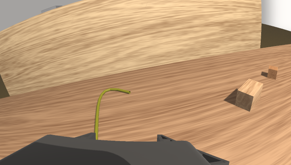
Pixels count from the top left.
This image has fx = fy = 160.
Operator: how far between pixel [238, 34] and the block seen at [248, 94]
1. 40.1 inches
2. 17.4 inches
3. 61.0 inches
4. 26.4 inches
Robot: 4.
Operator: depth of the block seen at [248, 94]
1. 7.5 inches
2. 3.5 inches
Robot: 1.
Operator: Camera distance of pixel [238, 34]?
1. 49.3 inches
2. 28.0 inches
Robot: 2.
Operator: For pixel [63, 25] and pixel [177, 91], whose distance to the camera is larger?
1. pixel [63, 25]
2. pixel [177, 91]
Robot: 1.
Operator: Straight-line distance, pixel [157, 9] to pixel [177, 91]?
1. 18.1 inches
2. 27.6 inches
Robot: 1.
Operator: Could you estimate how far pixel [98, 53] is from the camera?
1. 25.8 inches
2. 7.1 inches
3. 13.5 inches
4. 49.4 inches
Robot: 1.
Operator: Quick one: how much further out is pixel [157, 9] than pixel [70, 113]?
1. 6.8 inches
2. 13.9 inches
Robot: 2.
